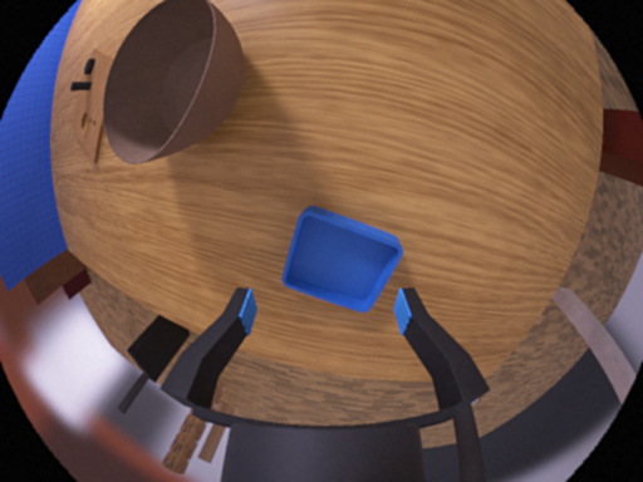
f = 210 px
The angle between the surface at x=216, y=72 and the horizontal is 87°.
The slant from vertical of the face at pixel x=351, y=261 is 90°.
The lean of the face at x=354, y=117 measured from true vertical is 90°.
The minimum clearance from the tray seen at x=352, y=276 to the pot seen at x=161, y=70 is 10.5 centimetres.
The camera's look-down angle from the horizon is 64°.
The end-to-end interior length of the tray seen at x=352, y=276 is 8.6 centimetres.
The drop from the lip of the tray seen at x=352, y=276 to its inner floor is 1.4 centimetres.
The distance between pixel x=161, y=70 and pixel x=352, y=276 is 31.3 centimetres.
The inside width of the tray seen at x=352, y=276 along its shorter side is 7.4 centimetres.
